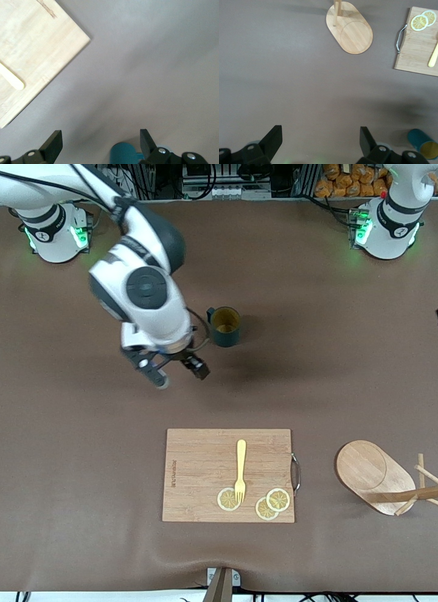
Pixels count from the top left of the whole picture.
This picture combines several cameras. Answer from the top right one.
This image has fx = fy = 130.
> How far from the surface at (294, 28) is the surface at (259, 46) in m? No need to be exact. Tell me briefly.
Roughly 0.17 m.
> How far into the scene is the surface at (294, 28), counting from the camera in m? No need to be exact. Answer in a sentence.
The camera is 0.55 m from the surface at (294, 28).
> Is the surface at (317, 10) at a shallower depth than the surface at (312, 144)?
Yep
